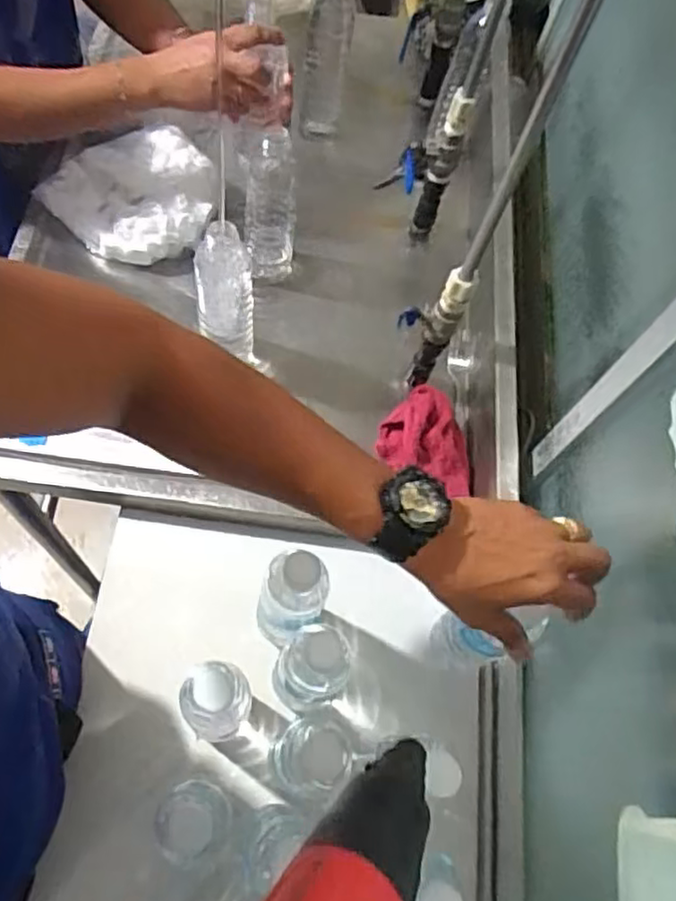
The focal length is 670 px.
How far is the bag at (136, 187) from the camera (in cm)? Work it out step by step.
Edges: (90, 146), (193, 249)
Physical span ~ 18.8 cm
Span in pixels = sqrt((193 - 90)**2 + (249 - 146)**2) = 146 px
Distance = focal length * physical span / span in pixels = 670 * 18.8 / 146 = 86.3 cm
